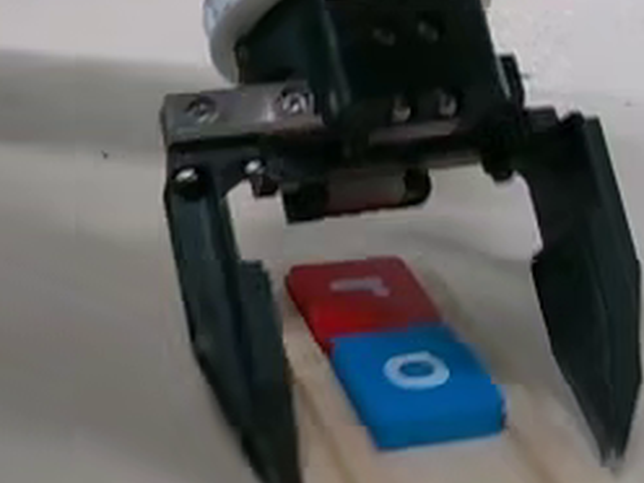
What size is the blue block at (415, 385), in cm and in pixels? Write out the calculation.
Real size ≈ 3.1 cm
Endpoints: (349, 395), (485, 376)
Apparent size = √((485 - 349)² + (395 - 376)²) = 137 px
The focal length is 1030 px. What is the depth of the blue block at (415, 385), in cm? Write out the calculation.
Distance = focal length × real size / apparent size = 1030 × 3.1 / 137 = 23.3 cm
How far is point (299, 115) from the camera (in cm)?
20.2
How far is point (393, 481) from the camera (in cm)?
20.8
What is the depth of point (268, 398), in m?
0.203
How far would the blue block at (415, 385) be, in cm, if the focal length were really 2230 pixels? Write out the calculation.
Distance = focal length × real size / apparent size = 2230 × 3.1 / 137 = 50.5 cm
